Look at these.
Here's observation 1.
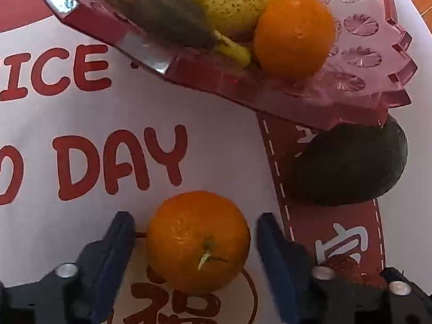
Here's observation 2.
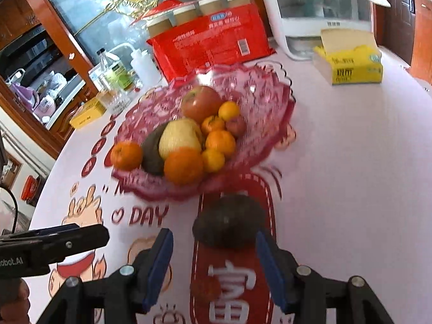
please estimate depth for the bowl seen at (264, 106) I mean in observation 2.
25.8 cm.
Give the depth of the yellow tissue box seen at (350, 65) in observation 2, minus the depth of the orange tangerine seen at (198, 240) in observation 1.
14.6 cm.
